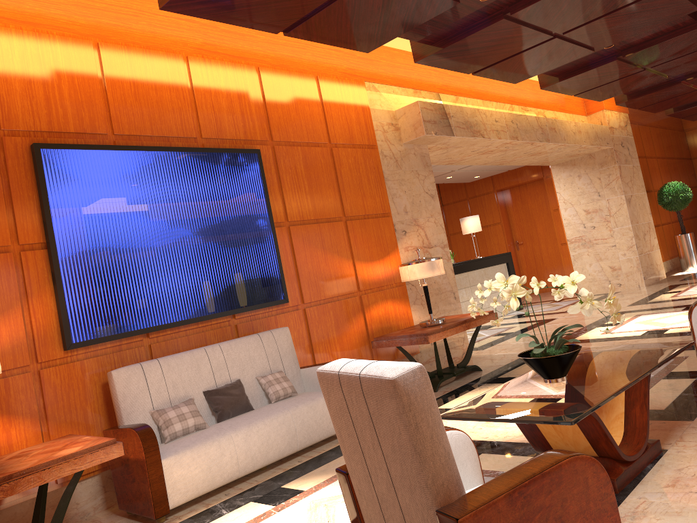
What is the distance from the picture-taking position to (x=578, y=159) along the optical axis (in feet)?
39.8

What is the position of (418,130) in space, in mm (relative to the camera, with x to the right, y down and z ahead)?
(844, -1281, 7230)

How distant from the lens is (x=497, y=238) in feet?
49.2

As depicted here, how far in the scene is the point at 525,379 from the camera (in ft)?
11.0

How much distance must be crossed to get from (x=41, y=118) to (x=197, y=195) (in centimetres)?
129

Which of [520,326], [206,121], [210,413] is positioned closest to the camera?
[210,413]

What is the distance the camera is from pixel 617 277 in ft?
38.7

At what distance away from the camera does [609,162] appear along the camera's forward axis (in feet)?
38.4

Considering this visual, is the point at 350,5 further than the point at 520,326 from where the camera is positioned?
No

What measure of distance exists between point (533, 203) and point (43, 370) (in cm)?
1258

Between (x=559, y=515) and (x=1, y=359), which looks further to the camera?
(x=1, y=359)

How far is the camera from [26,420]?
12.7 feet

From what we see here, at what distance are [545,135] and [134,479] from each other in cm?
795

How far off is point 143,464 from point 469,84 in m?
7.01

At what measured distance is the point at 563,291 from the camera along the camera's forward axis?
120 inches

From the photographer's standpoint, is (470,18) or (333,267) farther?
(333,267)

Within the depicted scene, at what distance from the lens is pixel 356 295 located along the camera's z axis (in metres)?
6.29

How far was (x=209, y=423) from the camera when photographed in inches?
174

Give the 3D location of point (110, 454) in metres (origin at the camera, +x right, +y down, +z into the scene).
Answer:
(-1.32, 1.21, 3.36)

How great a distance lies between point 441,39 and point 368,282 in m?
2.57

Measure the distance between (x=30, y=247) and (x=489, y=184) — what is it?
12.3 m

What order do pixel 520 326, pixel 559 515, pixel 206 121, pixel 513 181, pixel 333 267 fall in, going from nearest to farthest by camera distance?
pixel 559 515 → pixel 206 121 → pixel 333 267 → pixel 520 326 → pixel 513 181

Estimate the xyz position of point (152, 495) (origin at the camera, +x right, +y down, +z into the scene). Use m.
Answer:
(-1.18, 1.55, 3.62)
